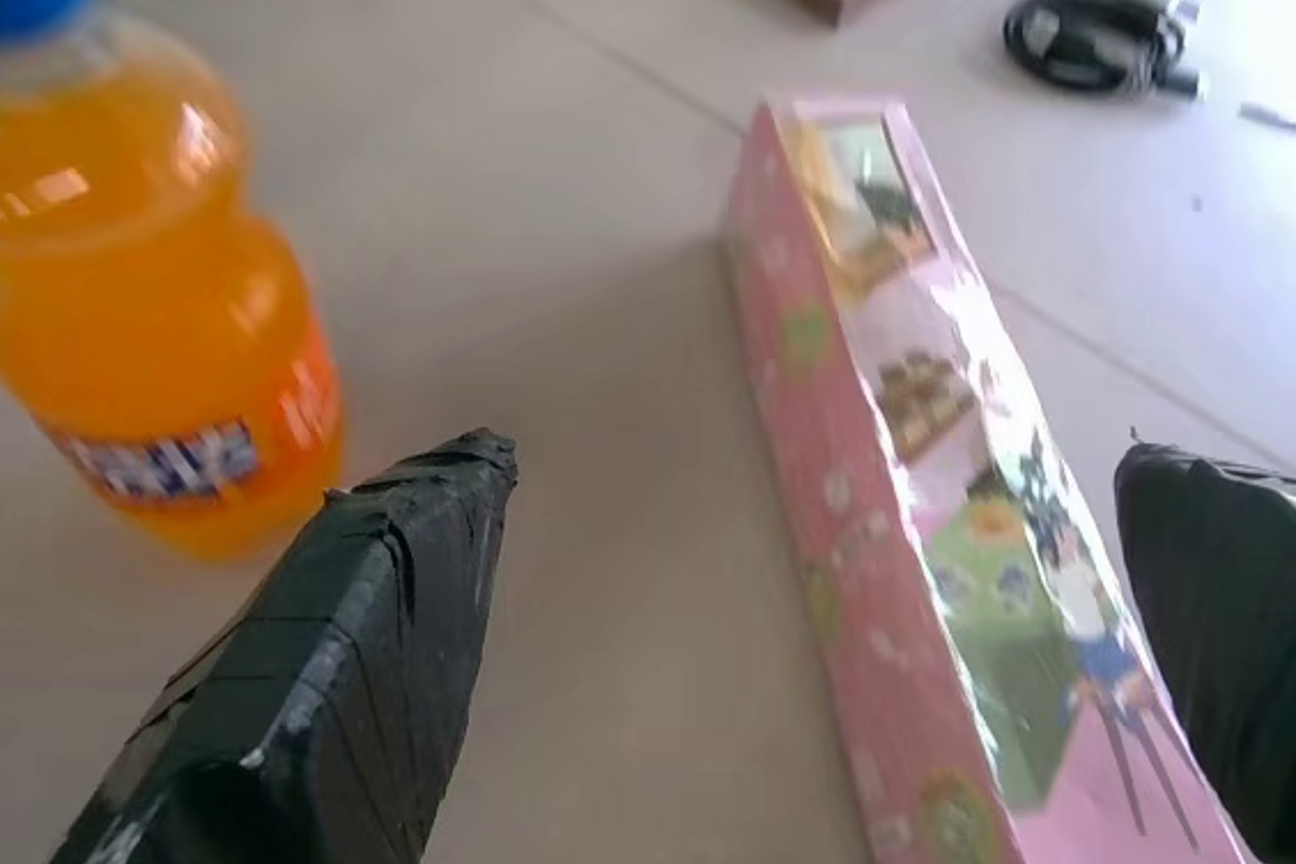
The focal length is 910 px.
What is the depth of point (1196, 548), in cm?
8.6
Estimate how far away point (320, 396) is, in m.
0.211
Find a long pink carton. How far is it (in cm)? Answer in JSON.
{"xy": [959, 577], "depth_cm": 19.1}
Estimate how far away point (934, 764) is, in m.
0.185
